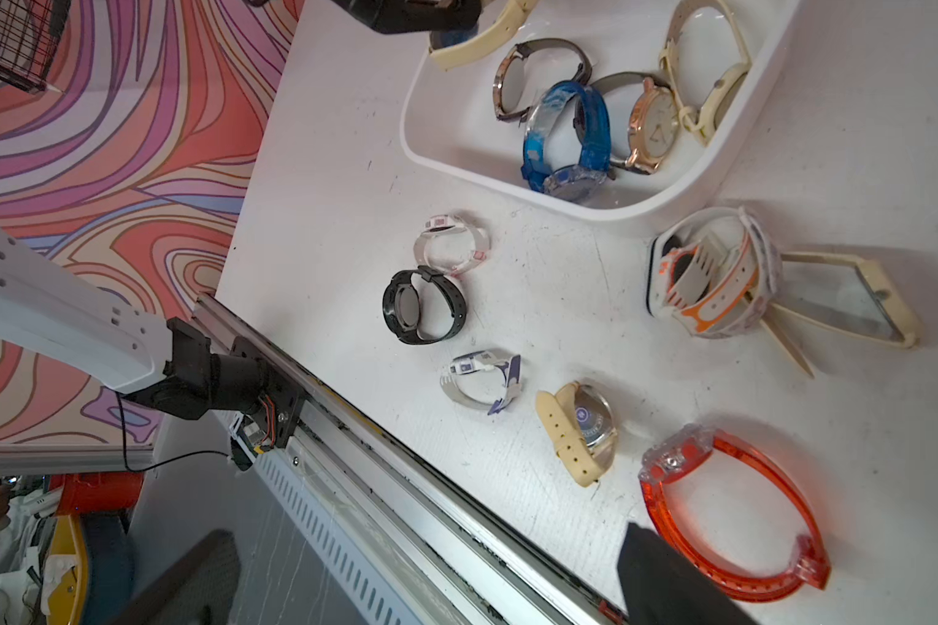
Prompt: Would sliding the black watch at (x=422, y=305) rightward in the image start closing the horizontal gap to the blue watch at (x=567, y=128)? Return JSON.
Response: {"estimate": "yes"}

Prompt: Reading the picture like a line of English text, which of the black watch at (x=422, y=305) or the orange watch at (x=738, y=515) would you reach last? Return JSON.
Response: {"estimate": "the orange watch"}

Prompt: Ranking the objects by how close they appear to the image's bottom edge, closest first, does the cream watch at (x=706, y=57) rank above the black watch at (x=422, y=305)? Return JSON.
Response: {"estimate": "no"}

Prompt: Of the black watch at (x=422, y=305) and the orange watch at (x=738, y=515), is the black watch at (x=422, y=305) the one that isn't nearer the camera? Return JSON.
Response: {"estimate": "yes"}

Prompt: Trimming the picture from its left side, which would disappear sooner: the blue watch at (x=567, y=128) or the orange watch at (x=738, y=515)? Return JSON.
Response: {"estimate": "the blue watch"}

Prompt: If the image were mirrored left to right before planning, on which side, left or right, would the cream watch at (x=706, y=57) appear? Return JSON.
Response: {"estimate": "left"}

